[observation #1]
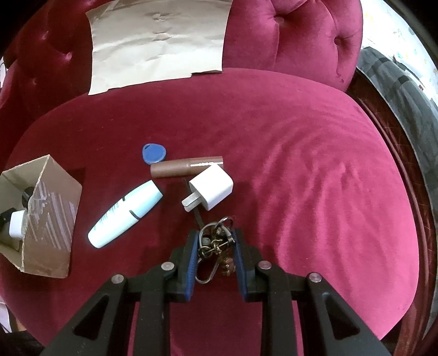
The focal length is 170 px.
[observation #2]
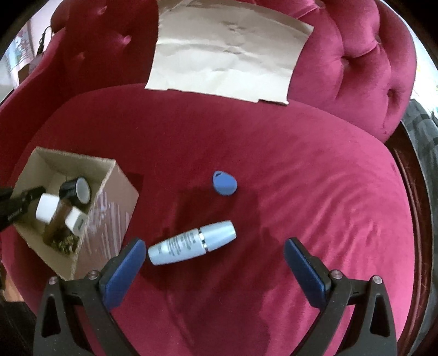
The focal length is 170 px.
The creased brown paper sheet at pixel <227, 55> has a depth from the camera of 27.1 centimetres.
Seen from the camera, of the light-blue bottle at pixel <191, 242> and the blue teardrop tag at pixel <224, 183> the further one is the blue teardrop tag.
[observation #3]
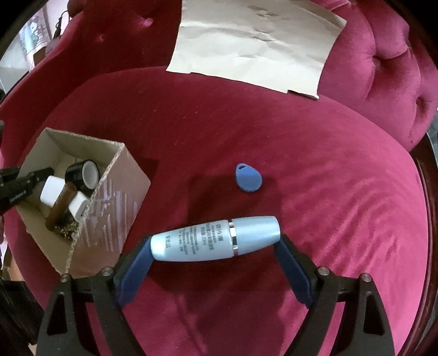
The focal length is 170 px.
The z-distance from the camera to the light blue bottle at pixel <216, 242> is 9.9 centimetres.
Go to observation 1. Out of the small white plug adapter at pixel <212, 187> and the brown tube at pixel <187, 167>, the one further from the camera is the brown tube.
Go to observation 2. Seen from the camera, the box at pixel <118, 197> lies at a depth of 14.7 centimetres.
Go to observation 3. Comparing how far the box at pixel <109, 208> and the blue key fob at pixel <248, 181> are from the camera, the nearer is the box.
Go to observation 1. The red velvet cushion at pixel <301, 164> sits 18.7 centimetres from the camera.
